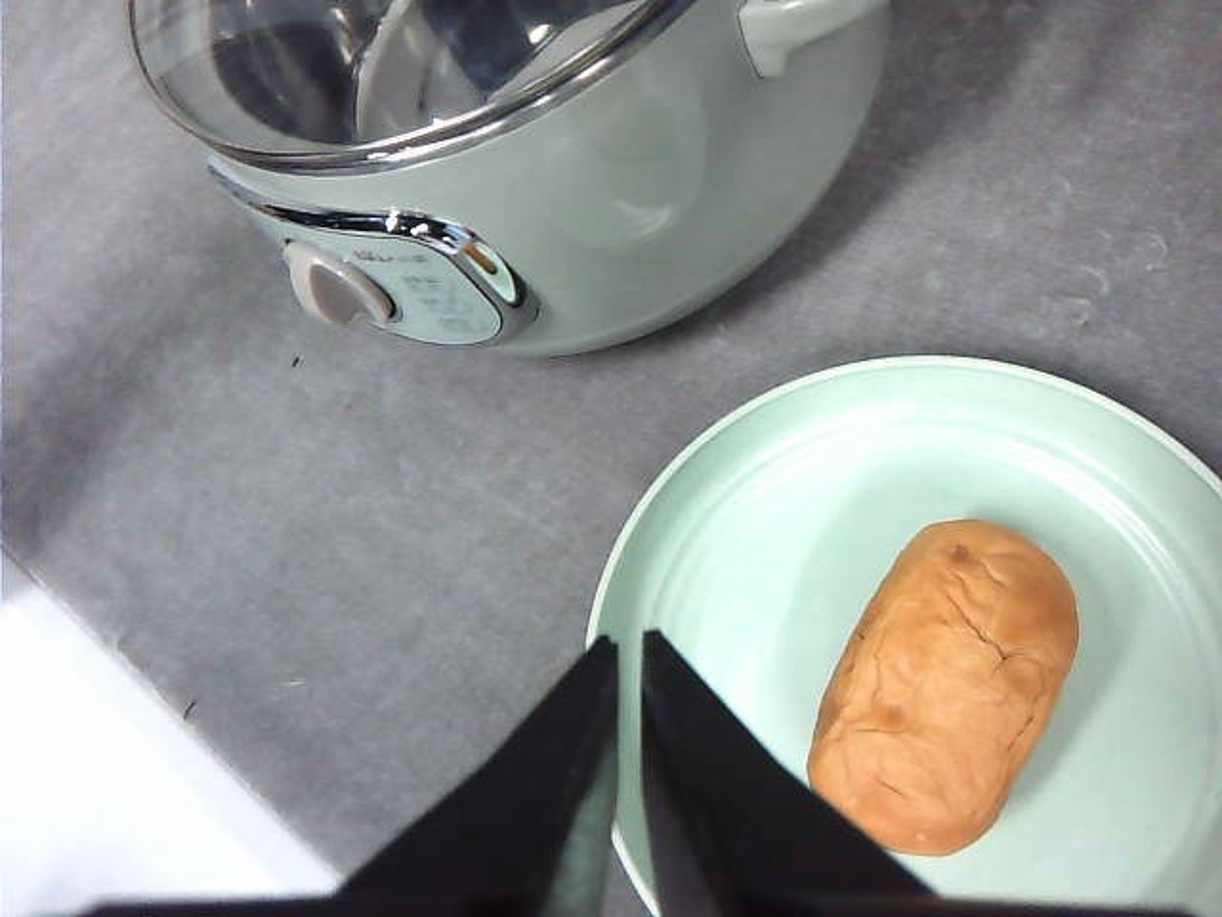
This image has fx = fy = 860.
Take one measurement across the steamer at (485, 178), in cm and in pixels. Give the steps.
True size ≈ 20.4 cm
Endpoints: (220, 178), (833, 178)
Apparent size = 833 - 220 = 613 px
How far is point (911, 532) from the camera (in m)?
0.283
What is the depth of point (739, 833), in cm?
7.5
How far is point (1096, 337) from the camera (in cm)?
28.9
